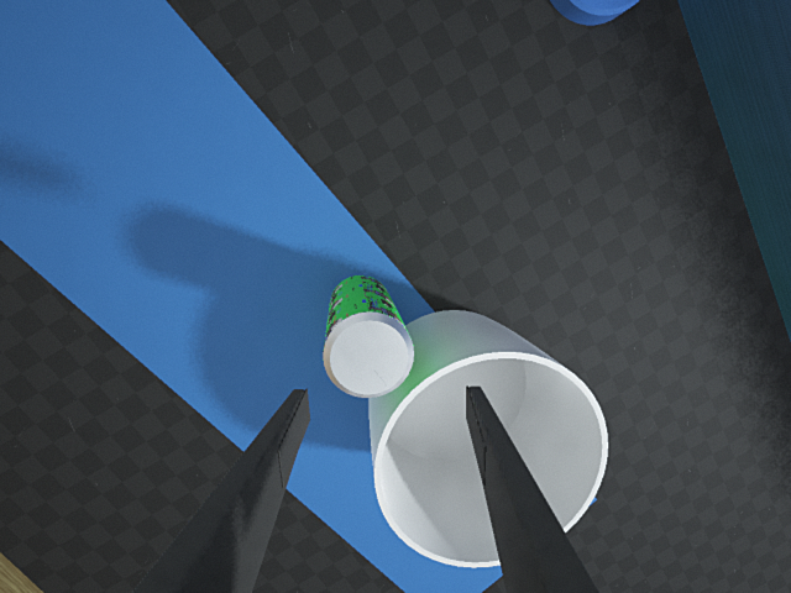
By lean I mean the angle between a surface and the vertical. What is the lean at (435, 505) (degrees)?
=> 1
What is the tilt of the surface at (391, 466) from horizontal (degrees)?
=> 88
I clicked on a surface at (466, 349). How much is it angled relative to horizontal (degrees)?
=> 90
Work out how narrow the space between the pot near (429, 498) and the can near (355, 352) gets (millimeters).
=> 12
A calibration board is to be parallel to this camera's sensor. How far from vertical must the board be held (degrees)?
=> 76
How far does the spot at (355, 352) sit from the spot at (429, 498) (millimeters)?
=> 184
